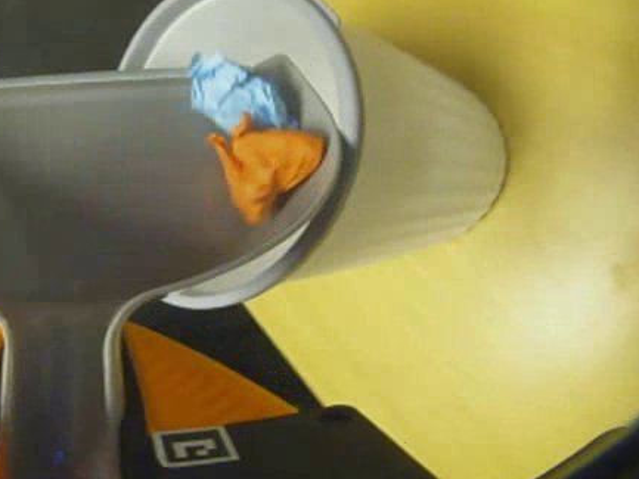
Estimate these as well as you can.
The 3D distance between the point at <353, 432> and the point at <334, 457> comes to 9 millimeters.
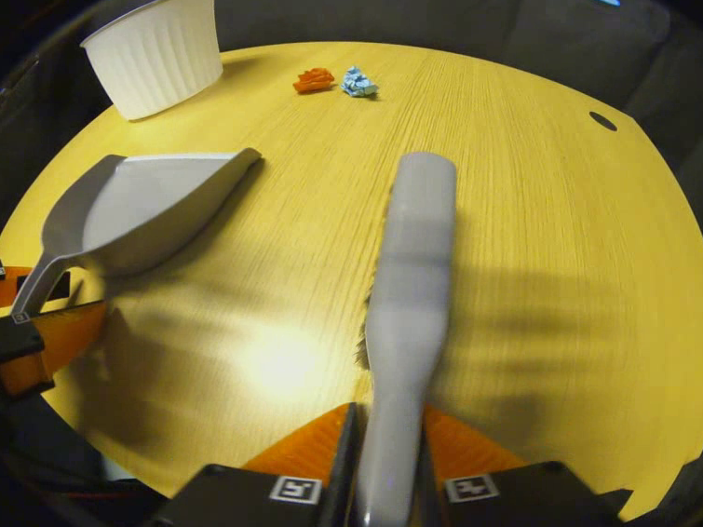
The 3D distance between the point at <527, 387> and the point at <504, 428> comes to 36 millimeters.
